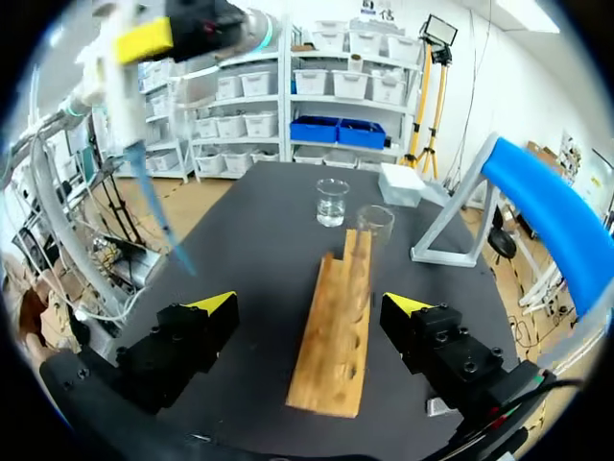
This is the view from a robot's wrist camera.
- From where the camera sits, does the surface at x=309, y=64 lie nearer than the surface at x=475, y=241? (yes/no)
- No
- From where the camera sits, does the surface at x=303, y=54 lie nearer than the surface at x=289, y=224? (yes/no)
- No
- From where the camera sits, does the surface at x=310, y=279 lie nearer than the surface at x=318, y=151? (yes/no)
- Yes
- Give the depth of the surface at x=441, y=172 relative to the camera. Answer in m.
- About 2.12 m
